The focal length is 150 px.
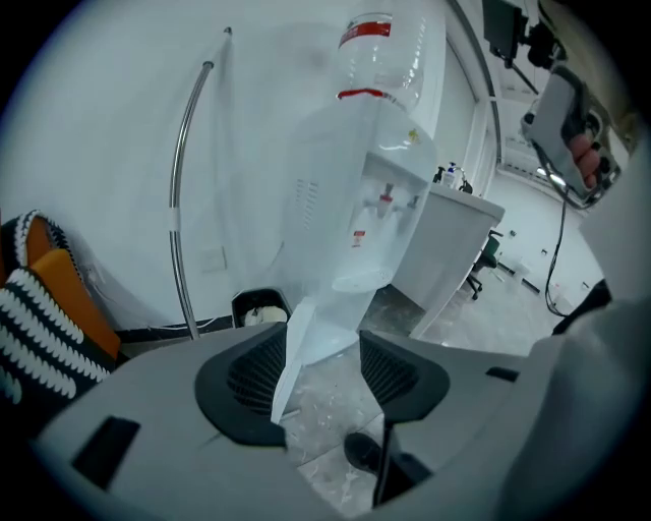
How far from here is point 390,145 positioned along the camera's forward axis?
226 millimetres

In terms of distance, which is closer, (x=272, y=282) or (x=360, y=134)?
(x=360, y=134)

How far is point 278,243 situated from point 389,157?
440 millimetres

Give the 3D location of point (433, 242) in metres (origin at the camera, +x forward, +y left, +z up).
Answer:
(0.661, -0.517, 0.076)

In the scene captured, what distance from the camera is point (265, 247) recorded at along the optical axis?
1.715 feet

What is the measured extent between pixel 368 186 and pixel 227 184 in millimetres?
377

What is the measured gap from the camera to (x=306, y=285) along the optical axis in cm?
40.0

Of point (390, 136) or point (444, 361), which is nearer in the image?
point (444, 361)

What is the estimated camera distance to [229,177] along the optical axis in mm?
354

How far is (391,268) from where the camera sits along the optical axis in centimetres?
47.8

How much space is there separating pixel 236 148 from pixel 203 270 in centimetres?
39.1

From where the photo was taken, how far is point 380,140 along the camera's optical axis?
214 mm

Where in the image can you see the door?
(294, 341)

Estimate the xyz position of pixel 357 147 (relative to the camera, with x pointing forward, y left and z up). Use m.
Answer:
(0.210, -0.047, 0.177)

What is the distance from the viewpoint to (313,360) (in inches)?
22.04

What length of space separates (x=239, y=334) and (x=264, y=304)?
1.968ft

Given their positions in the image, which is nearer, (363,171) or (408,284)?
(363,171)

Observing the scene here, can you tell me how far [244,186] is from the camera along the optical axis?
38.9 cm
